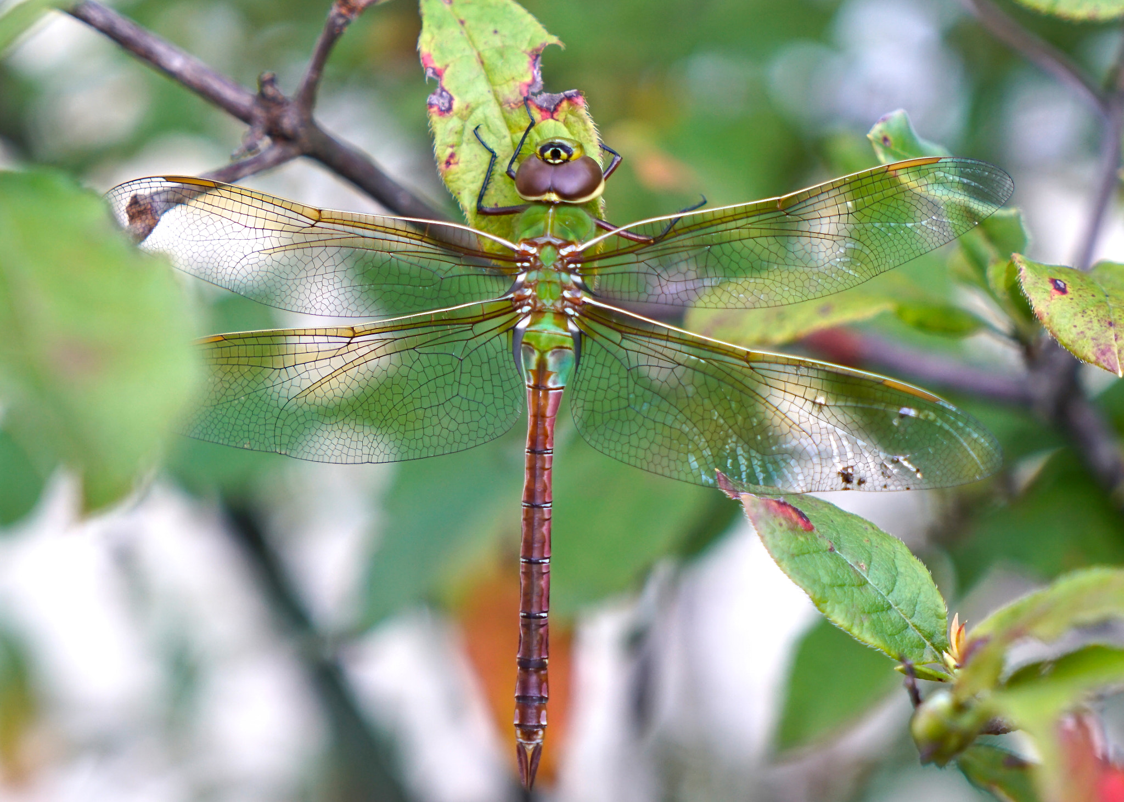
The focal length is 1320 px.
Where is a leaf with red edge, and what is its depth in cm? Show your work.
Location: (853, 573)
Opposite edges: (720, 474), (948, 647)
Size in pixels = √((948 − 720)² + (647 − 474)²) = 286 px
True size ≈ 3.4 cm
Depth = focal length × true size ÷ size in pixels = 1320 × 3.4 ÷ 286 = 15.7 cm
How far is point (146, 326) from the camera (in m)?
0.127
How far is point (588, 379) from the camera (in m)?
0.219
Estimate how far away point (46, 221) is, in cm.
13.4
